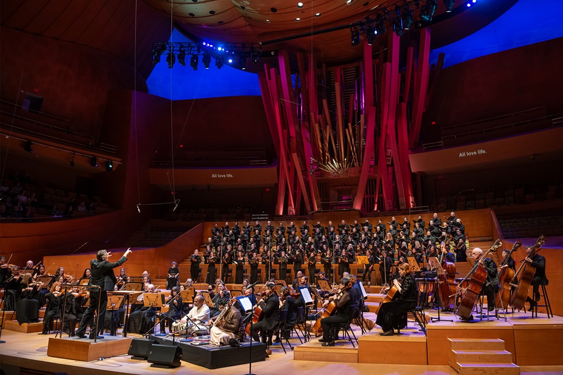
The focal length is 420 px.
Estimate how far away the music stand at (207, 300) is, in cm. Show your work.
Endpoints: (204, 292), (211, 307)
True size: about 31.1 cm
Apparent size = sqrt((211 - 204)^2 + (307 - 292)^2) = 17 px
Distance from the camera = focal length * true size / apparent size = 420 * 31.1 / 17 = 768.4 cm
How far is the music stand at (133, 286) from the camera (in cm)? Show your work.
Endpoints: (125, 286), (142, 286)
True size: about 35.9 cm
Apparent size = 142 - 125 = 17 px
Distance from the camera = focal length * true size / apparent size = 420 * 35.9 / 17 = 886.9 cm
